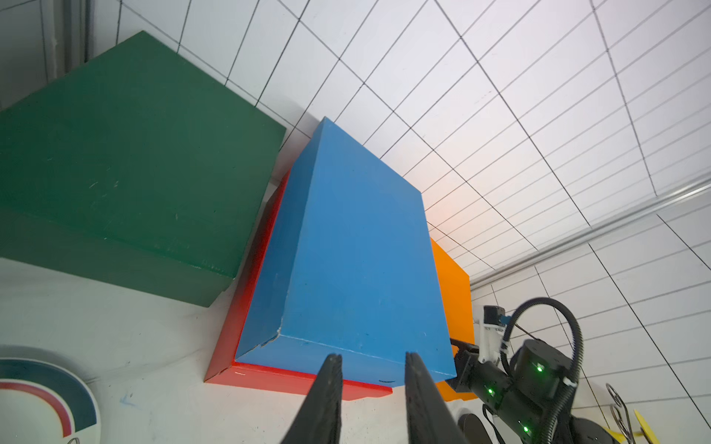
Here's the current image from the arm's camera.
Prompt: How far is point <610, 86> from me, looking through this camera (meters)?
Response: Approximately 0.471 meters

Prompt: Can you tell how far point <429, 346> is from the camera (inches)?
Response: Approximately 12.7 inches

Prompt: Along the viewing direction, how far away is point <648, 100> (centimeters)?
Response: Approximately 48.9 centimeters

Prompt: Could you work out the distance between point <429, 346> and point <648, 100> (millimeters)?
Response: Approximately 630 millimeters

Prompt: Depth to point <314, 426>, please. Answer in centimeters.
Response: Approximately 6.2 centimeters

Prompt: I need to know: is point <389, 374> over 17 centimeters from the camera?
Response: Yep

